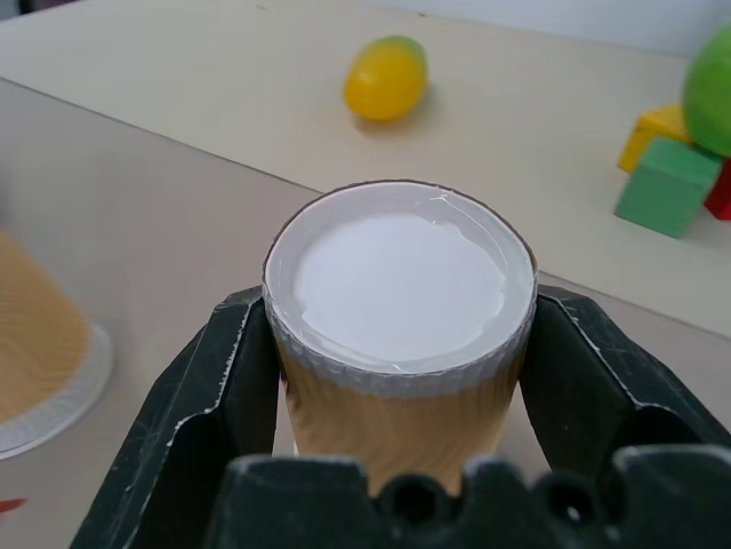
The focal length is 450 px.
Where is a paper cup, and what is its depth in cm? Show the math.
Pixel: (400, 283)
Opposite edges: (275, 336), (527, 336)
Apparent span = 527 - 275 = 252 px
Physical span ≈ 4.4 cm
Depth = focal length * physical span / apparent span = 450 * 4.4 / 252 = 7.9 cm
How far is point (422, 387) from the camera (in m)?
0.071
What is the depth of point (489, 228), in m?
0.092
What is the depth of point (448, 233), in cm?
9.3
